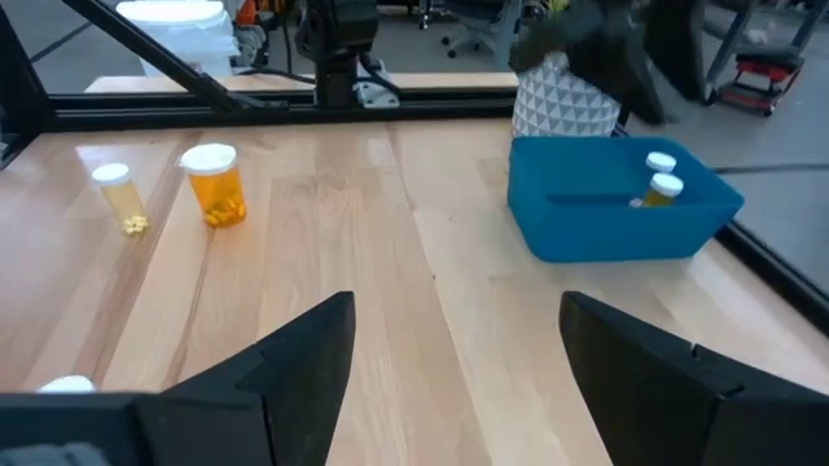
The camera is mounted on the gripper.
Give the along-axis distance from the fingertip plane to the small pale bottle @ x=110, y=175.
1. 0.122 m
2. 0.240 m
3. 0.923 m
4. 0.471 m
2
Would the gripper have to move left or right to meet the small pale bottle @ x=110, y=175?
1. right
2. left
2
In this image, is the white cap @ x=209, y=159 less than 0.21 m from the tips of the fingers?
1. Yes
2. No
2
